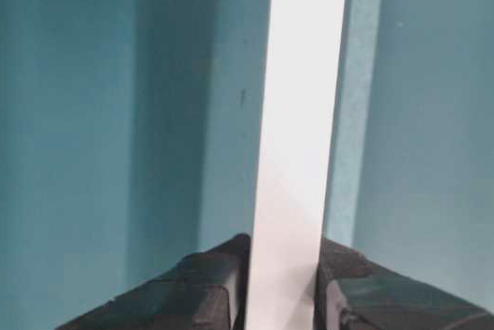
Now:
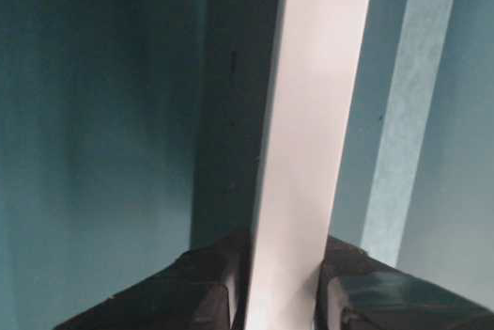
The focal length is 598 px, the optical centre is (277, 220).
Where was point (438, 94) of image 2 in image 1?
[368, 121]
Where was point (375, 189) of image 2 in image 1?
[336, 180]
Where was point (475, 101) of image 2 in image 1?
[391, 124]
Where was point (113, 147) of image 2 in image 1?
[178, 156]
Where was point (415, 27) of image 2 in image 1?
[350, 83]
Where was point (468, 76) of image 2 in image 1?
[384, 110]
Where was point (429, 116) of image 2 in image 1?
[364, 134]
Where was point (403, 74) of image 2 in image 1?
[346, 110]
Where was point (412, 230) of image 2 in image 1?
[362, 207]
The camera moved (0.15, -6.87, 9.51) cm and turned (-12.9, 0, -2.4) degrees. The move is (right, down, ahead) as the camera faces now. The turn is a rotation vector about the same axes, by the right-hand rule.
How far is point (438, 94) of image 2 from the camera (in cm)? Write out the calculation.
Same point in image 1: (368, 121)
Lens distortion: small
With the camera's turn undone = (368, 121) rotated by (12.9, 0, 2.4) degrees = (381, -21)
Parallax in y = -21 - 94 = -115 px
Pixels from centre = -21 - 220 = -241 px
Depth = (focal length · move down - pixels from centre · move ahead) / parallax = (598 · (-6.87) - (-241) · 9.51) / (-115) = (-4108.26 - (-2291.91)) / (-115) = -1816.35 / (-115) = 15.8 cm
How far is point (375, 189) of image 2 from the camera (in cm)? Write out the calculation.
Same point in image 1: (336, 180)
Lens distortion: small
With the camera's turn undone = (336, 180) rotated by (12.9, 0, 2.4) degrees = (343, 43)
Parallax in y = 43 - 189 = -146 px
Pixels from centre = 43 - 220 = -177 px
Depth = (focal length · move down - pixels from centre · move ahead) / parallax = (598 · (-6.87) - (-177) · 9.51) / (-146) = (-4108.26 - (-1683.27)) / (-146) = -2424.99 / (-146) = 16.6 cm
